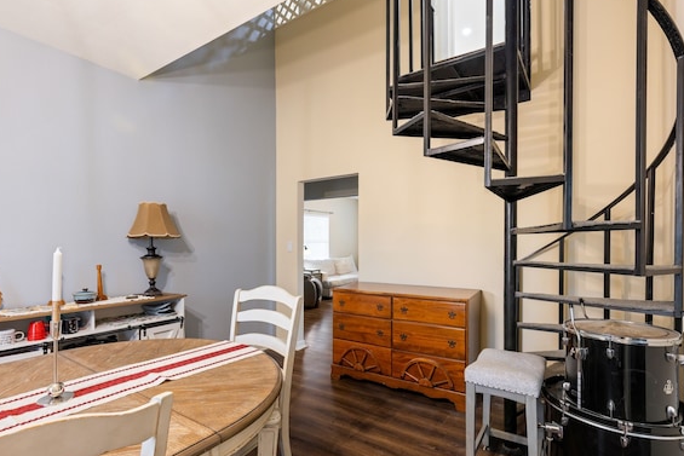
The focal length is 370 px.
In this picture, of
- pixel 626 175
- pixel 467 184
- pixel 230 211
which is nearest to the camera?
pixel 626 175

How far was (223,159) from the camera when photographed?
3.71 m

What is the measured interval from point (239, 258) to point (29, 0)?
250 cm

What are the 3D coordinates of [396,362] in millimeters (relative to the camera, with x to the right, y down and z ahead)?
(421, 1050, 2827)

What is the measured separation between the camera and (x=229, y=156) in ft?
12.4

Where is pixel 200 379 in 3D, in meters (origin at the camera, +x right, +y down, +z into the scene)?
(-0.52, 0.55, 1.29)

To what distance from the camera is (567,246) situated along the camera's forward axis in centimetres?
261

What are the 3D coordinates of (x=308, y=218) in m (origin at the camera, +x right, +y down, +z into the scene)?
(-0.81, -0.22, 8.58)

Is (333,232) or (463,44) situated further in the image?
(333,232)

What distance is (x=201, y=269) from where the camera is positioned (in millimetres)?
3483

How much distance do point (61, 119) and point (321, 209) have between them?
21.1 feet

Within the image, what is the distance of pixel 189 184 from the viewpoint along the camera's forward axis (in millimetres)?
3408

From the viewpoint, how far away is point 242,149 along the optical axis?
391 cm

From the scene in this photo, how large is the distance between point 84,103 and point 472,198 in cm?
310

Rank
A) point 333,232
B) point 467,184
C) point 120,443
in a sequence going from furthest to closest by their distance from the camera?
point 333,232 > point 467,184 > point 120,443

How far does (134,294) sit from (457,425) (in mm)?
2632

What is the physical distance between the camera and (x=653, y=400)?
1.38 meters

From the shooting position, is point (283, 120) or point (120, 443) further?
point (283, 120)

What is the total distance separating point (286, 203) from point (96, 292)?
6.91 ft

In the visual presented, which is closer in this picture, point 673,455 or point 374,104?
point 673,455

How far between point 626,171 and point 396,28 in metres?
1.75

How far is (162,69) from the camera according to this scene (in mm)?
3220

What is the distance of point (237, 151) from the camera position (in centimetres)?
385
